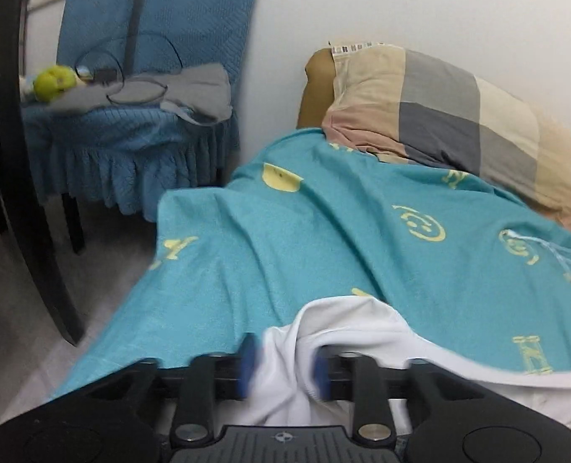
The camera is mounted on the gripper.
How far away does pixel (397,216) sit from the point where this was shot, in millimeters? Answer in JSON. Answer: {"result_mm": 257}
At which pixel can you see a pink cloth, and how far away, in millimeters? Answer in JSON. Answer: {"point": null, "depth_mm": null}
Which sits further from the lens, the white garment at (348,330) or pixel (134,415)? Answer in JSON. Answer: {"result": "white garment at (348,330)"}
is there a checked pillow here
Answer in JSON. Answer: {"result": true}
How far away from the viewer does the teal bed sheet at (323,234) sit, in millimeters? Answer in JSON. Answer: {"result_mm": 224}
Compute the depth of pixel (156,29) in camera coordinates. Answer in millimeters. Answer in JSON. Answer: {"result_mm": 704}
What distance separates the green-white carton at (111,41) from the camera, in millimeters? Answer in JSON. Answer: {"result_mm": null}
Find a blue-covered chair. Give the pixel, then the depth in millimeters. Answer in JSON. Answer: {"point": [134, 133], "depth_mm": 491}
